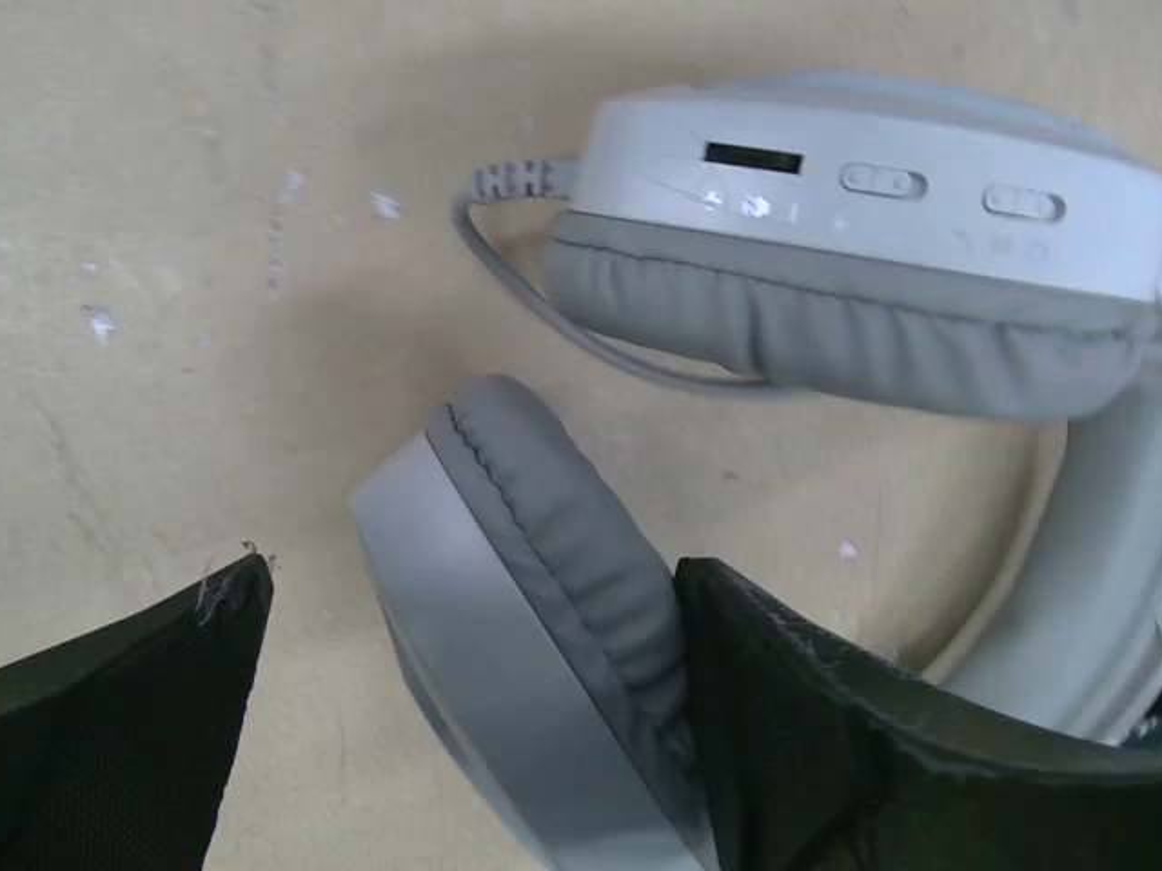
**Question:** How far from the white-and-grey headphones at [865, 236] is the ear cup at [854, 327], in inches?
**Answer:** Roughly 0.5 in.

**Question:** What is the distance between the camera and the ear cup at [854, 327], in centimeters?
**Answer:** I'd say 12.2 cm.

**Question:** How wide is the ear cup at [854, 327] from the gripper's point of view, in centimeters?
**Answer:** 2.2 cm or so.

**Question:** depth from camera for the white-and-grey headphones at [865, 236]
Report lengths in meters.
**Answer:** The camera is 0.117 m from the white-and-grey headphones at [865, 236].

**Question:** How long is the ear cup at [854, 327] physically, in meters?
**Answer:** Roughly 0.099 m.

